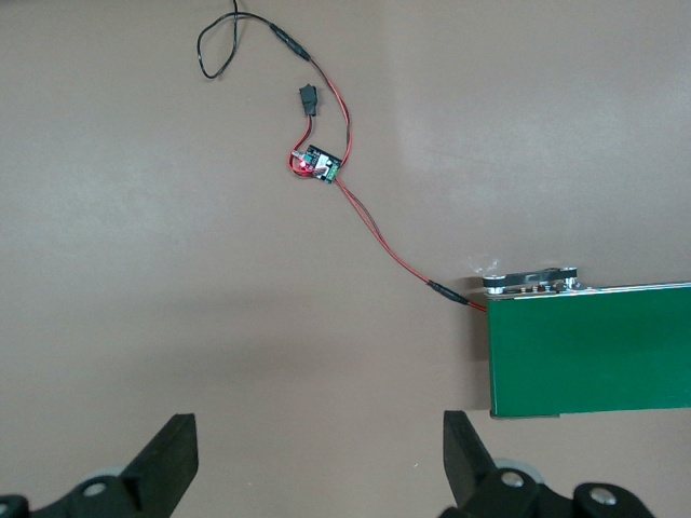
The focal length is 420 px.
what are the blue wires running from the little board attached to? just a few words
the wires are red and black, not blue
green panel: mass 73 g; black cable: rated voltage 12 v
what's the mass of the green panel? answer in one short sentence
the green panel's mass is 73 g.
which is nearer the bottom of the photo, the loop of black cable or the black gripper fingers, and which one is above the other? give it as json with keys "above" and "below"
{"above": "loop of black cable", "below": "black gripper fingers"}
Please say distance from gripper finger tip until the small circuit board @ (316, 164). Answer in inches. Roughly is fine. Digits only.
17
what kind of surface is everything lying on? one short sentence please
it's all on a plain, smooth greyish-beige surface.
